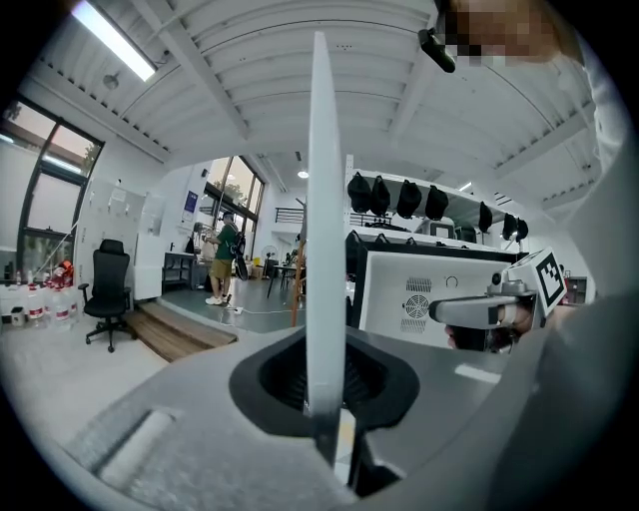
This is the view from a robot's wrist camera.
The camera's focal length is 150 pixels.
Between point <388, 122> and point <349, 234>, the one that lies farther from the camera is point <388, 122>.
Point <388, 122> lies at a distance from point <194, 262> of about 411.0 cm.
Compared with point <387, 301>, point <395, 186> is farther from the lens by 50.4 cm.
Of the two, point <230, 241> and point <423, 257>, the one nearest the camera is point <423, 257>.
